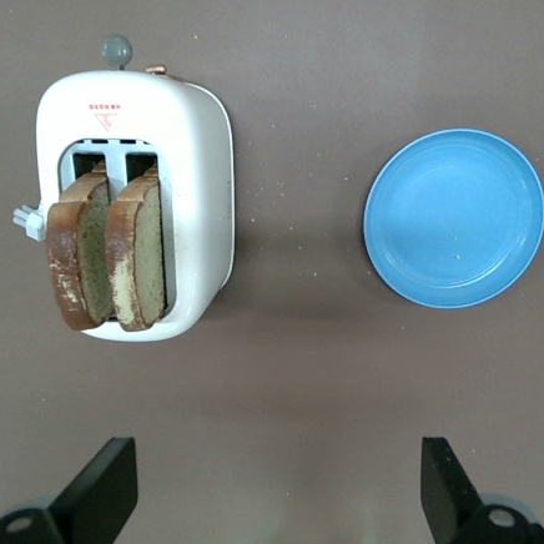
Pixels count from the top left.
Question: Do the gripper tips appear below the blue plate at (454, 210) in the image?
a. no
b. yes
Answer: b.

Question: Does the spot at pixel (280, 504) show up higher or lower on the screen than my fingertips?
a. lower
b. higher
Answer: a.

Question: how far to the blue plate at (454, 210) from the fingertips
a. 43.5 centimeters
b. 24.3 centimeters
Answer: a.

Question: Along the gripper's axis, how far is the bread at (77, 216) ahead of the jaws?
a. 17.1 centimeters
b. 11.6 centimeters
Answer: a.

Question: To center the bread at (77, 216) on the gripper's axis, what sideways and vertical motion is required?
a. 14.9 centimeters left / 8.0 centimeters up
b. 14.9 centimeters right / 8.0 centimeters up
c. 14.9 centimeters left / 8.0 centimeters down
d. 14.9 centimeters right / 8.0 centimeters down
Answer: a.

